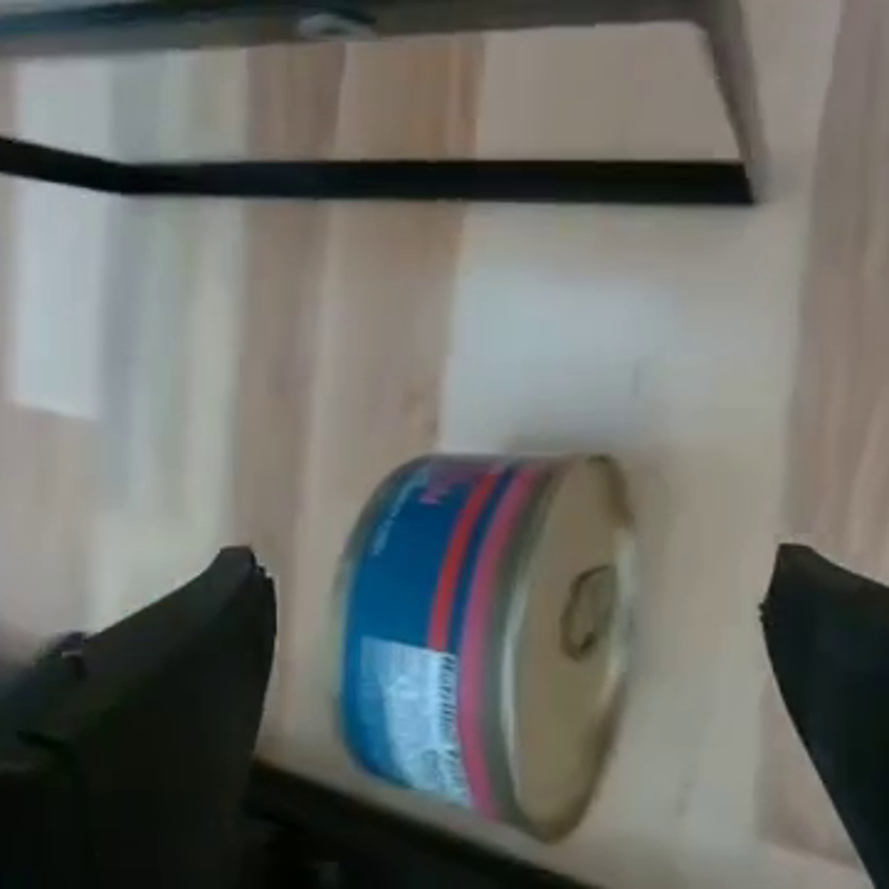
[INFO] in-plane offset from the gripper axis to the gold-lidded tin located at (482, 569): 2 mm to the left and 26 mm down
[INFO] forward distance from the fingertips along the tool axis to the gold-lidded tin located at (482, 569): 55 mm
